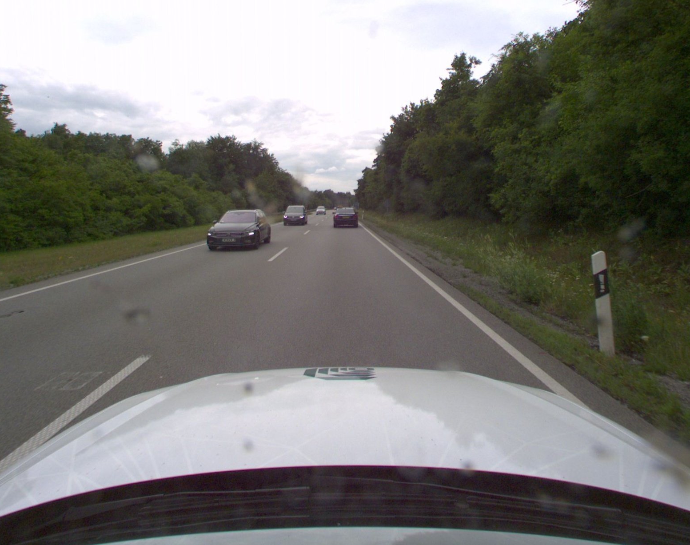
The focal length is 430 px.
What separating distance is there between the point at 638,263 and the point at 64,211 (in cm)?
2867

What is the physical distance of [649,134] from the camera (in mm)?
8484

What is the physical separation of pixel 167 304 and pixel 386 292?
3.62 m

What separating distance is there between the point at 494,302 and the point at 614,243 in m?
5.96

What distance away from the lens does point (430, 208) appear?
29.9 metres

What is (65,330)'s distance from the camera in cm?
560

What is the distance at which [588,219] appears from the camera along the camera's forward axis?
12167mm

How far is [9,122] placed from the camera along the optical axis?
2525cm

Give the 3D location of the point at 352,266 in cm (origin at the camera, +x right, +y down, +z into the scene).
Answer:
(18, -20, 1102)

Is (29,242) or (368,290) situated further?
(29,242)

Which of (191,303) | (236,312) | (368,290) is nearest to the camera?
(236,312)

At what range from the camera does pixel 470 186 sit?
1974 cm

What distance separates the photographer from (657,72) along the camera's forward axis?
28.3ft

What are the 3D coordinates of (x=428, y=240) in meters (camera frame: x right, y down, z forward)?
(3.57, -1.41, 18.45)

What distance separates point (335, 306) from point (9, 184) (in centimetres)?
2539

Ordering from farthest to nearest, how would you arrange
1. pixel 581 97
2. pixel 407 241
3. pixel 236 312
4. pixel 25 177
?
pixel 25 177 > pixel 407 241 > pixel 581 97 > pixel 236 312

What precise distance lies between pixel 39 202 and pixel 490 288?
26.3 meters

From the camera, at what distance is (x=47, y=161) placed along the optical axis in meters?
31.2

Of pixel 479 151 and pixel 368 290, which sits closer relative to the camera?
pixel 368 290

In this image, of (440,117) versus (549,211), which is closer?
(549,211)

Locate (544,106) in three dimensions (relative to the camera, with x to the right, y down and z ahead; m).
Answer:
(7.40, -6.04, 15.40)

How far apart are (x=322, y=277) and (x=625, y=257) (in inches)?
262

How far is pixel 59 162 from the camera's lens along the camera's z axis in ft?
104
